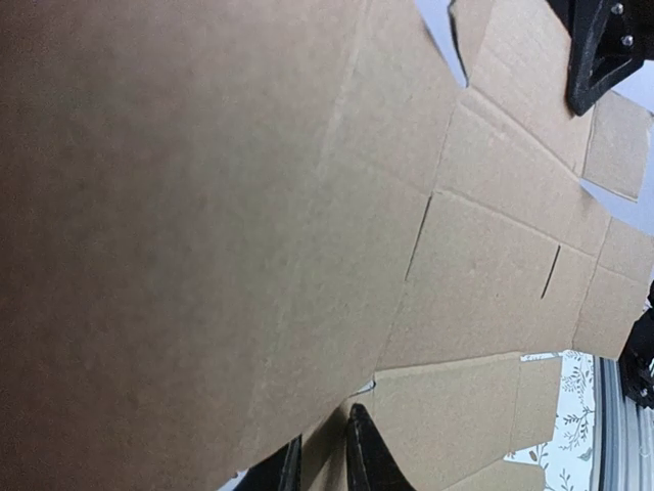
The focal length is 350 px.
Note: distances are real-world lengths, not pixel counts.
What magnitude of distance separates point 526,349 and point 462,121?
135 millimetres

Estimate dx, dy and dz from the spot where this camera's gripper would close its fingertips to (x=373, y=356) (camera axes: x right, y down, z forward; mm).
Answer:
(14, -18, 7)

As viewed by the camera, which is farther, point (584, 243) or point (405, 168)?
point (584, 243)

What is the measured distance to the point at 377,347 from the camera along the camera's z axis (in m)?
0.100

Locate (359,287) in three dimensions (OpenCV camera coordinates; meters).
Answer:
(0.008, 0.011, 0.082)

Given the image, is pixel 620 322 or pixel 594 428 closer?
pixel 620 322

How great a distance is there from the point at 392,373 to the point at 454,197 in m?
0.062

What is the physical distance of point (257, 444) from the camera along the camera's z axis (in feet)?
0.209

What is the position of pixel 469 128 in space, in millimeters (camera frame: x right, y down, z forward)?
(45, -35, 99)

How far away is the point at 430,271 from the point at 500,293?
0.050 metres

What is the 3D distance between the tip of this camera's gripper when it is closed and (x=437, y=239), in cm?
6.4

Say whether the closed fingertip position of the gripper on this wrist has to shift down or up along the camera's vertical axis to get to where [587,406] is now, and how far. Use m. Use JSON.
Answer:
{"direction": "down", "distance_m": 0.126}

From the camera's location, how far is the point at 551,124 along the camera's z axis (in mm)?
121

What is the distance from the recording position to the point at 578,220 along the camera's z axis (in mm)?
157

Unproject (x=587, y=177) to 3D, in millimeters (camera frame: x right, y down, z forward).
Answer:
(140, -33, 147)

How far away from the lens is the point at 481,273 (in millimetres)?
122

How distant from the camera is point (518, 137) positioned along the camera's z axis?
112 millimetres

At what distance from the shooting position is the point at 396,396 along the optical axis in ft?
0.366

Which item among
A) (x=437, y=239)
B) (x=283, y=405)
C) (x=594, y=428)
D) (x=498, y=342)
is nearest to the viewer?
(x=283, y=405)

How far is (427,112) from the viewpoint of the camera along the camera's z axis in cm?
8.3

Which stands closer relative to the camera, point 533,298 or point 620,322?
point 533,298

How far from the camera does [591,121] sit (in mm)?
136

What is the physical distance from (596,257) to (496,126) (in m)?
0.151

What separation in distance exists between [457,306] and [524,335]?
71 mm

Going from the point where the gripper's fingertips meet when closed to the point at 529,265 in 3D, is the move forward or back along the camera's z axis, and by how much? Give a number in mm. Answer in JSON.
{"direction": "forward", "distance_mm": 48}

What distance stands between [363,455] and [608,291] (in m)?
0.218

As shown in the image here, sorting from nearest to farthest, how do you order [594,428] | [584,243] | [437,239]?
[437,239] < [584,243] < [594,428]
